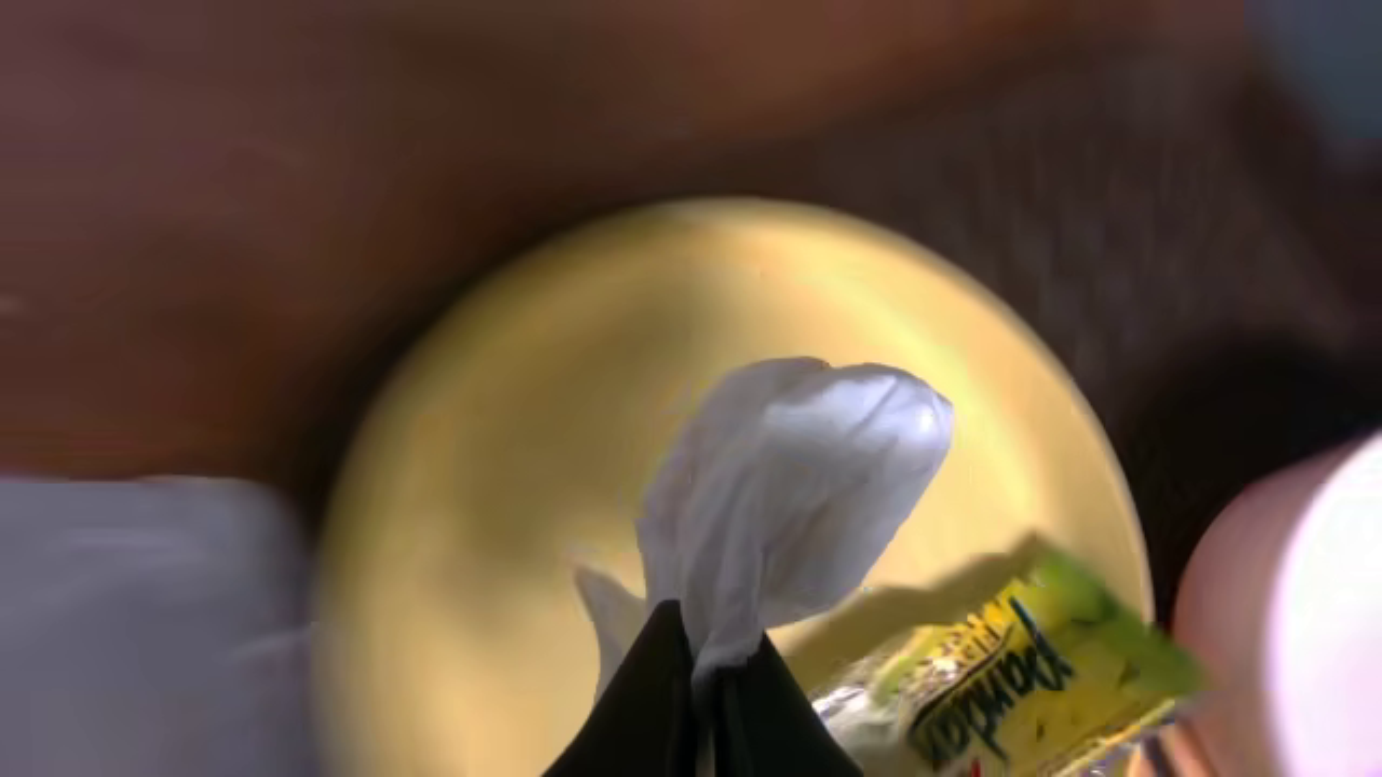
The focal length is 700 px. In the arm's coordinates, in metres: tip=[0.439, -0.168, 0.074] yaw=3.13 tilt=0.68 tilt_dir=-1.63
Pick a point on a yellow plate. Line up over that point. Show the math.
Yellow plate: at (534, 406)
Going straight down, the gripper lands at: (677, 598)
Offset right in the image ≈ -0.037 m
Offset up in the image ≈ 0.046 m
Image right, in the arm's axes = (cos(yaw), sin(yaw)) = (cos(3.13), sin(3.13)) = (-1.000, 0.012)
Image up, in the arm's axes = (-sin(yaw), cos(yaw)) = (-0.012, -1.000)
Move = offset right × image right + offset up × image up = -0.037 × (-1.000, 0.012) + 0.046 × (-0.012, -1.000) = (0.036, -0.046) m
Goal = tip + move = (0.439, -0.168) + (0.036, -0.046) = (0.475, -0.214) m
Length of the move = √(0.036² + (-0.046)²) = 0.058 m
Lined up to begin with (within 0.02 m)? 0.058 ≥ 0.02, so no
